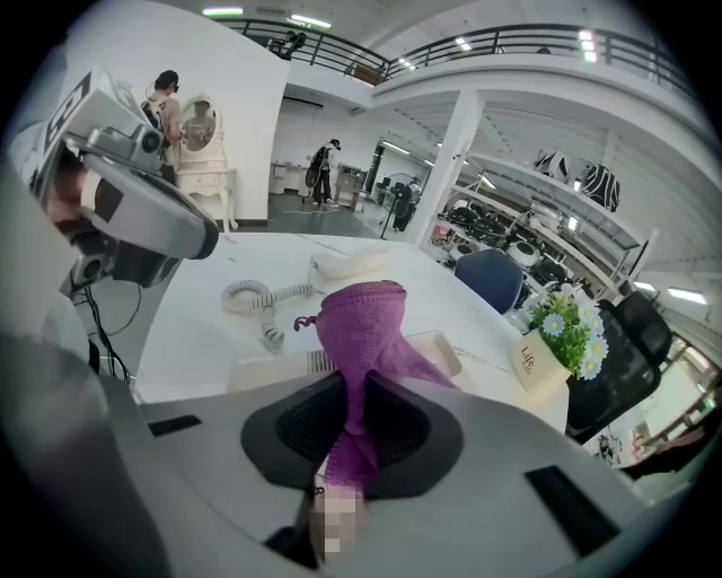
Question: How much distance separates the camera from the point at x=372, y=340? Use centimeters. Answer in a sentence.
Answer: The distance from the camera to the point at x=372, y=340 is 10.2 cm.

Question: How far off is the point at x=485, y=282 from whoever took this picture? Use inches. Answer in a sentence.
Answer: Seen from the camera, the point at x=485, y=282 lies at a depth of 34.4 in.

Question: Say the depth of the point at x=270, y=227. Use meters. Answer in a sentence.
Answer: The distance between the lens and the point at x=270, y=227 is 2.229 m.

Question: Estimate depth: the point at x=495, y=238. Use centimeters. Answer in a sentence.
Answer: From the lens, the point at x=495, y=238 is about 141.9 cm away.

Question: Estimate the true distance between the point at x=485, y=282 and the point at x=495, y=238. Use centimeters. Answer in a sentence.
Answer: The Euclidean distance from the point at x=485, y=282 to the point at x=495, y=238 measures 95.7 cm.

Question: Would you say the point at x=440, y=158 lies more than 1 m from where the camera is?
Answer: yes

